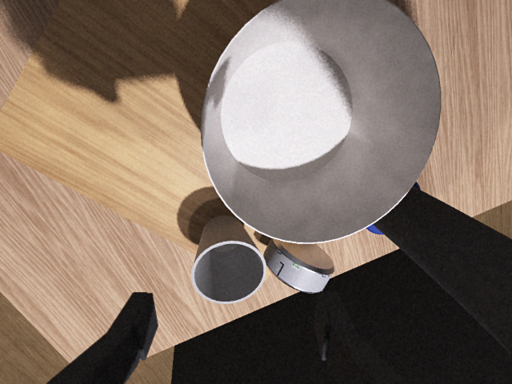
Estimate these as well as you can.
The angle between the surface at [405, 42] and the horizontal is 82 deg.
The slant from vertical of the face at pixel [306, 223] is 9 deg.
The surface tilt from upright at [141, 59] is 90 deg.
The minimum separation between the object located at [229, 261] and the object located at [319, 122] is 3.1 cm.
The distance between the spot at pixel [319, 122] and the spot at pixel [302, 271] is 17.4 cm.
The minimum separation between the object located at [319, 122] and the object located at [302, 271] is 4.6 cm.
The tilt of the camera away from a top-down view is 24 deg.
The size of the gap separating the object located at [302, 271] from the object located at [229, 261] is 1.4 cm.
